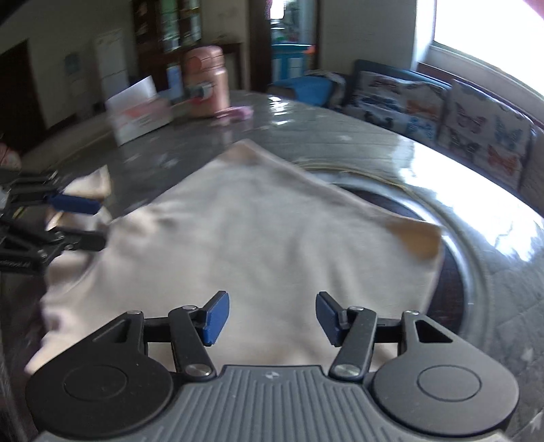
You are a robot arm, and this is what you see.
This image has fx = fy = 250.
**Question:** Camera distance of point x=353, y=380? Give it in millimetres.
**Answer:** 53 mm.

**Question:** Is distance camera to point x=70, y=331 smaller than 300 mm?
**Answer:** Yes.

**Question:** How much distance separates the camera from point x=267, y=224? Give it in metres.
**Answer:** 0.249 m.

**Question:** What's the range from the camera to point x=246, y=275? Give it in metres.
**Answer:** 0.207 m.

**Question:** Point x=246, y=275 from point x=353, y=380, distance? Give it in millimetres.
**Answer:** 159 mm.

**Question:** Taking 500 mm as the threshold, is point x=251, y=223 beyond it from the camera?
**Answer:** No.

